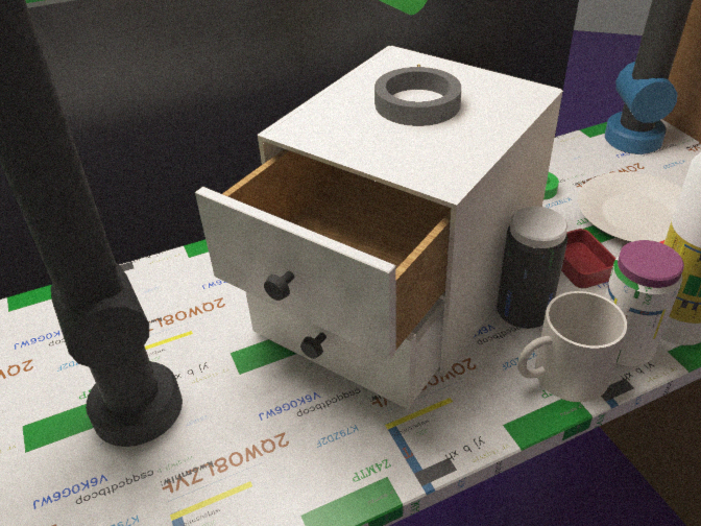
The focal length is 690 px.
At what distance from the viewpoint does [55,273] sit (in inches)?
25.24

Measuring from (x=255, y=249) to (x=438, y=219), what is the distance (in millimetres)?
254

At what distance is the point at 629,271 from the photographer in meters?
0.76

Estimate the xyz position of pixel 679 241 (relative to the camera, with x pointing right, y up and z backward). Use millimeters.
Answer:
(382, 25, -784)

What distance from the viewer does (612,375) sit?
0.83m

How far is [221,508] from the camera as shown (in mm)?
721

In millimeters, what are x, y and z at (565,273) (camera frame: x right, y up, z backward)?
(305, -15, -963)

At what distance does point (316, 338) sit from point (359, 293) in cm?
16.5

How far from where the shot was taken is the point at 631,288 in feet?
2.49

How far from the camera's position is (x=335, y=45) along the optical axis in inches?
48.97

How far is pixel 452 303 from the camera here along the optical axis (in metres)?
0.76

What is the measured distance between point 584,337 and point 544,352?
8.4 cm

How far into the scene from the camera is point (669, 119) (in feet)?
4.17

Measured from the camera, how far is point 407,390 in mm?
774

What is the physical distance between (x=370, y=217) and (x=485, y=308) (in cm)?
19.1

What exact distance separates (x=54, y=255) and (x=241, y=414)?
29.4cm

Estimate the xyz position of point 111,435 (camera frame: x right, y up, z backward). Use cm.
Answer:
(-26.2, -18.9, -76.9)

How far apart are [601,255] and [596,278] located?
0.181 feet
